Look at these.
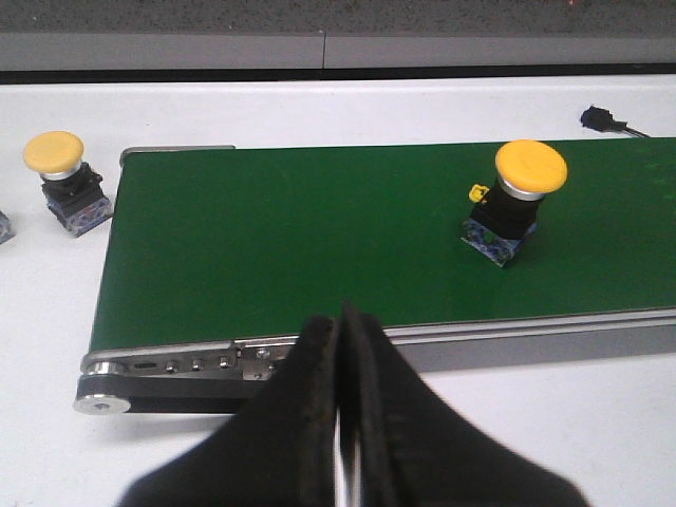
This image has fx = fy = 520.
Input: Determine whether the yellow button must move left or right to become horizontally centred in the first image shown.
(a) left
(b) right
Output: (a)
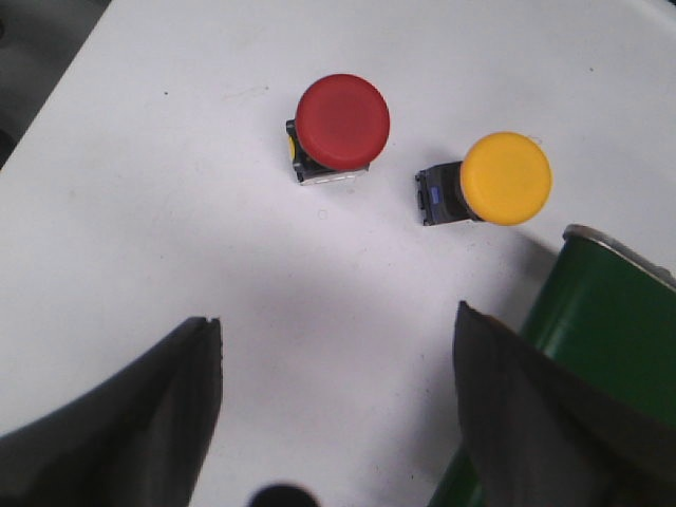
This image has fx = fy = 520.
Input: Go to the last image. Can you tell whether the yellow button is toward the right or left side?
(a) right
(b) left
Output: (a)
